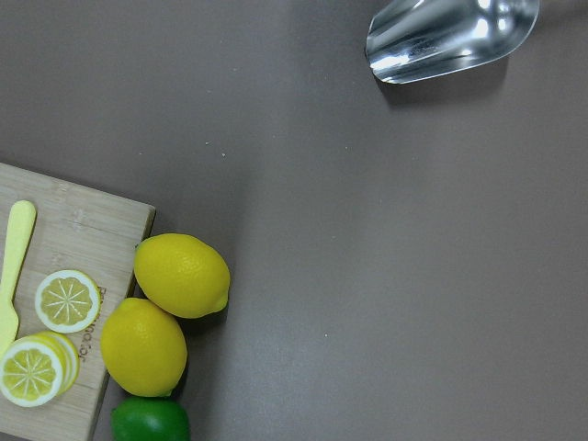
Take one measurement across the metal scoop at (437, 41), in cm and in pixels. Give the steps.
True size ≈ 13.6 cm
Edges: (367, 41), (523, 41)
Apparent size = 523 − 367 = 156 px
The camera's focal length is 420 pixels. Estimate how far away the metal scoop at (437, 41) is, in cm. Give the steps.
Distance = focal length × true size / apparent size = 420 × 13.6 / 156 = 36.6 cm
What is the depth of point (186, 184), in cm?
41.3
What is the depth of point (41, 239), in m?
0.395
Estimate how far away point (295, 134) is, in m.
0.414
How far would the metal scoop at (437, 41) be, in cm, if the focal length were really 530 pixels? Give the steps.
Distance = focal length × true size / apparent size = 530 × 13.6 / 156 = 46.2 cm
